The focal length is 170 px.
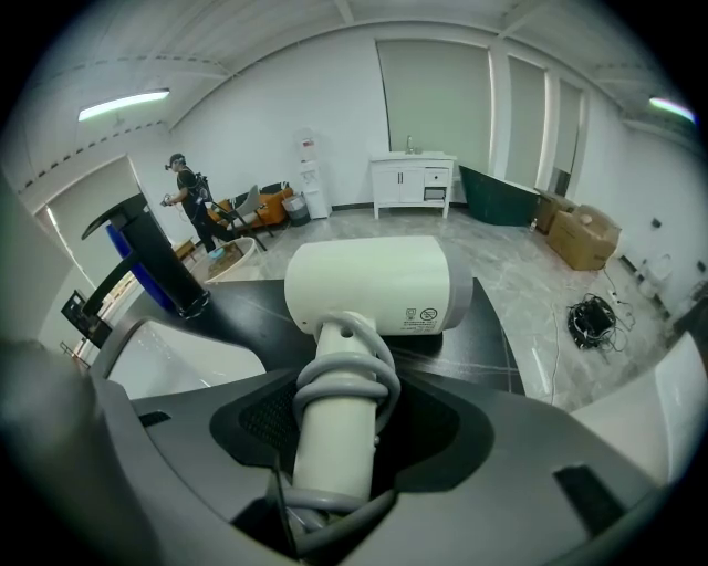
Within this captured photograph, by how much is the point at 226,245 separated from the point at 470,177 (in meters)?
2.671

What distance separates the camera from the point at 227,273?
881 mm

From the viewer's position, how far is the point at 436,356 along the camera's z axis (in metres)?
0.139

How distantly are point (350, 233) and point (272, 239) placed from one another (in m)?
1.109

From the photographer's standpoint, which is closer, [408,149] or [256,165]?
[408,149]

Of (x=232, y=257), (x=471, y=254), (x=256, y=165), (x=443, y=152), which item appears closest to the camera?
(x=232, y=257)

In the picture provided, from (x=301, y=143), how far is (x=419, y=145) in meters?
1.563

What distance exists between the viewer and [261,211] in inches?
82.13

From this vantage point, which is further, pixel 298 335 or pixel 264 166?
pixel 264 166

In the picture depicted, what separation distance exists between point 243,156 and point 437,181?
9.644 feet

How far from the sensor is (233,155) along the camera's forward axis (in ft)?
6.602

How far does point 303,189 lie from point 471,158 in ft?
7.994

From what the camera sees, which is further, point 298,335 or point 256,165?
point 256,165

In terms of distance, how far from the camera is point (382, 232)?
1826mm

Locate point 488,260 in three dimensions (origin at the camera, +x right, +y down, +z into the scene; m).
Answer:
(1.236, -0.249, 1.253)

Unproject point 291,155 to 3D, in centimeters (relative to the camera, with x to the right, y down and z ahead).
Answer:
(-89.1, -197.8, 202.9)

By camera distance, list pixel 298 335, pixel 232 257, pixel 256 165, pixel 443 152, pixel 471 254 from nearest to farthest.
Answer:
pixel 298 335, pixel 232 257, pixel 471 254, pixel 443 152, pixel 256 165

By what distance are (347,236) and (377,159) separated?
939mm

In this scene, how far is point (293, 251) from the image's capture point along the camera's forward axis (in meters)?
1.806

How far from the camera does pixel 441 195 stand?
1.749 meters

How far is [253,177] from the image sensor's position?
2.290 metres

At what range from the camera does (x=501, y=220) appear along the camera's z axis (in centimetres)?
161.1

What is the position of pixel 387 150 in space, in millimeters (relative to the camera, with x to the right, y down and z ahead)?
(493, -1862, 1870)
